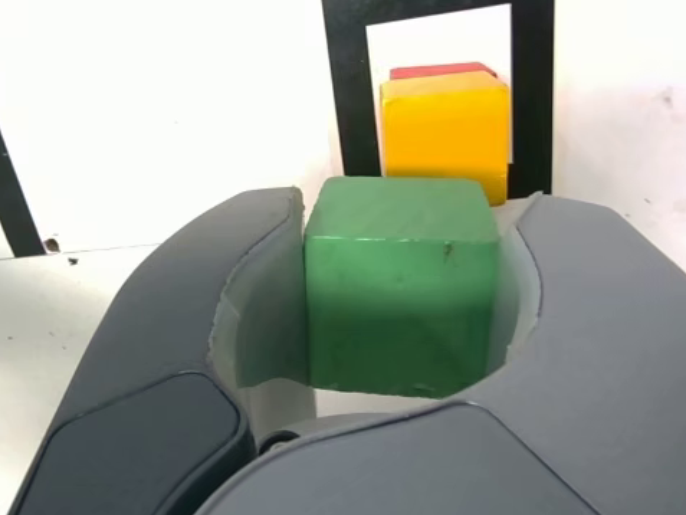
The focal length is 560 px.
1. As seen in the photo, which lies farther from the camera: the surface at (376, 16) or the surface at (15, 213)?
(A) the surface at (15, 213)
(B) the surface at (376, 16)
A
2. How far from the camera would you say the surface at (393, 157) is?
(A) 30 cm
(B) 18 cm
B
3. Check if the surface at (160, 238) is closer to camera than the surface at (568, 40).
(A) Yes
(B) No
B
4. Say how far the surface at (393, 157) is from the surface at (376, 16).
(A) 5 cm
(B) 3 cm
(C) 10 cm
C
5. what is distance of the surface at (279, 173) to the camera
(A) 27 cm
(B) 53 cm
A
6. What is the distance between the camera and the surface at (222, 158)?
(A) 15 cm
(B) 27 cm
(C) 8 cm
B
